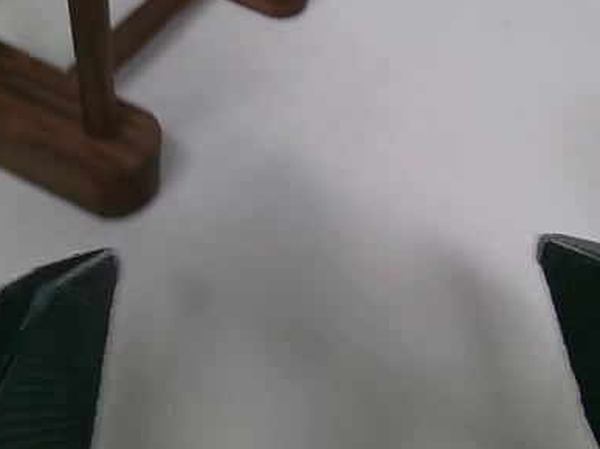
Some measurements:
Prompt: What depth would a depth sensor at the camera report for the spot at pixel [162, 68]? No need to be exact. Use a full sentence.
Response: Seen from the camera, the spot at pixel [162, 68] lies at a depth of 18 cm.

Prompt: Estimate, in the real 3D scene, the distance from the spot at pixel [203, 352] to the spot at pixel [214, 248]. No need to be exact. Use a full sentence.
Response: The distance separating the spot at pixel [203, 352] and the spot at pixel [214, 248] is roughly 3 cm.

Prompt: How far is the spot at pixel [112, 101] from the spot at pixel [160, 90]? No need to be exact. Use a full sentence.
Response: The real-world distance between the spot at pixel [112, 101] and the spot at pixel [160, 90] is approximately 4 cm.

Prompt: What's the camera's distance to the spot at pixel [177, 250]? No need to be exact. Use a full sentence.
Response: The depth of the spot at pixel [177, 250] is 15 cm.

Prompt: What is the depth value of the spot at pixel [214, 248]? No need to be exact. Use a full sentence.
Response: The depth of the spot at pixel [214, 248] is 15 cm.

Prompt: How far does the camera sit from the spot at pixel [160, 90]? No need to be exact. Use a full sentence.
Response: The distance from the camera to the spot at pixel [160, 90] comes out to 18 cm.

